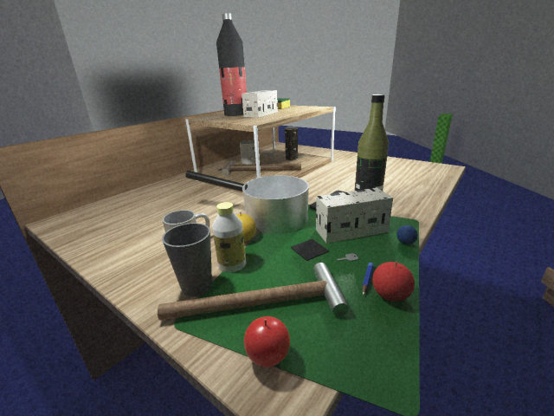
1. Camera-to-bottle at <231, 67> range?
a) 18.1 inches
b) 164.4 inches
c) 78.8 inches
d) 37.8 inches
d
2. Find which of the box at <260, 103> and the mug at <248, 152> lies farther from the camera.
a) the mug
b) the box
a
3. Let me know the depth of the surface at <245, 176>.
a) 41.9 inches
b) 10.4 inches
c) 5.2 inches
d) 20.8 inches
a
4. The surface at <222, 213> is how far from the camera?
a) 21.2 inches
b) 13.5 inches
a
